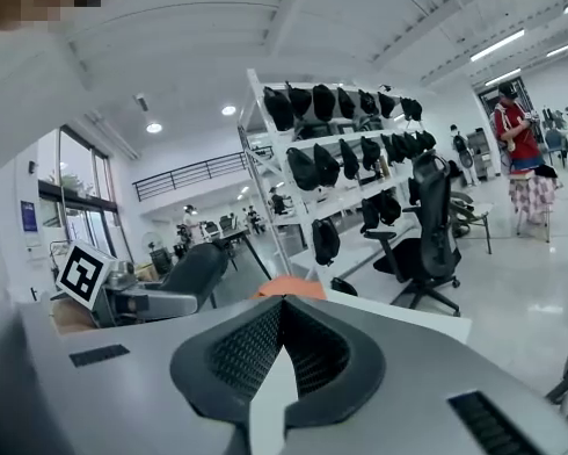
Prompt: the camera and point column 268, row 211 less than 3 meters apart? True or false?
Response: true

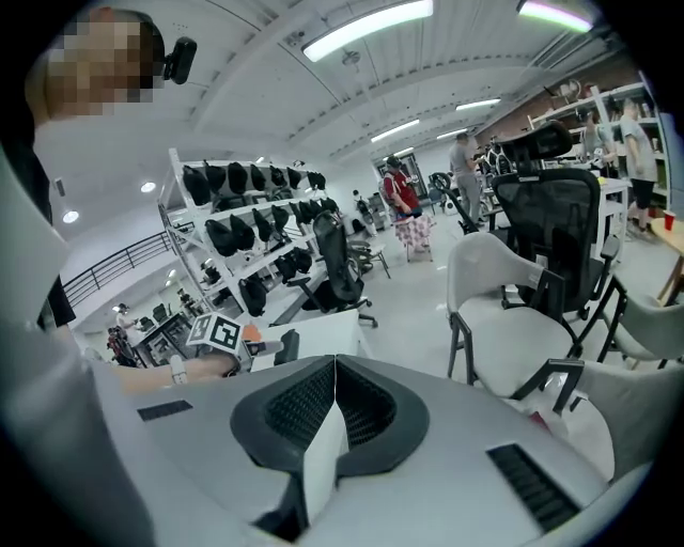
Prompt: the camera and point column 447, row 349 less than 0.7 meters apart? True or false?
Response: false

